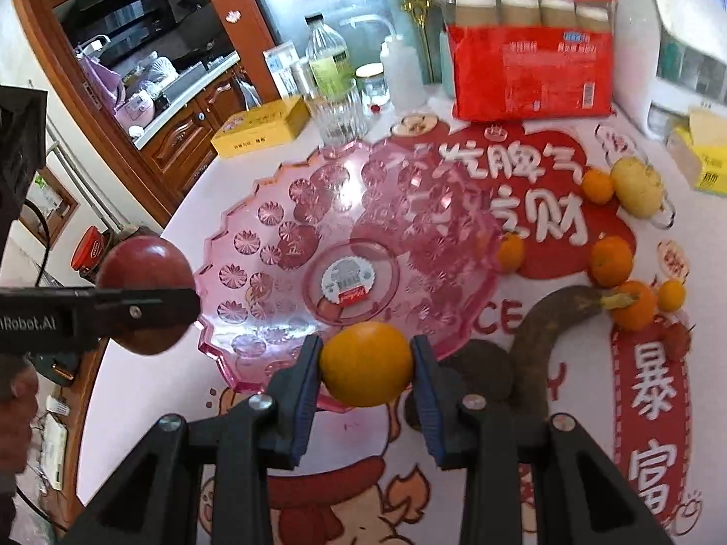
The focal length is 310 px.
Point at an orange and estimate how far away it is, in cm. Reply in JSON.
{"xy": [365, 362], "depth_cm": 9.9}
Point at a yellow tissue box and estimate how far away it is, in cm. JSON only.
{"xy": [276, 122], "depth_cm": 47.9}
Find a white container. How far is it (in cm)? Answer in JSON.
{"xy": [399, 59], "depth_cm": 40.7}
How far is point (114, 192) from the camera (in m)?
0.987
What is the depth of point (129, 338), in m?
0.117
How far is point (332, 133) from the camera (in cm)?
44.6
